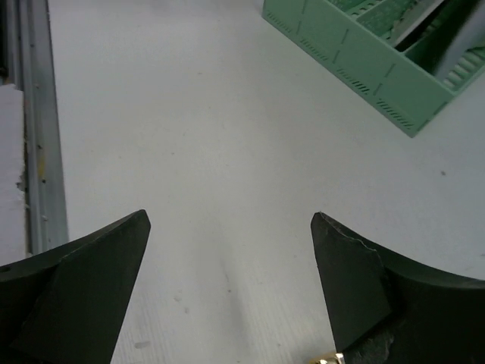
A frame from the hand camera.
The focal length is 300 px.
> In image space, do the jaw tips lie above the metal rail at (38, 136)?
No
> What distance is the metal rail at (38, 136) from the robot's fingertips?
About 360 millimeters
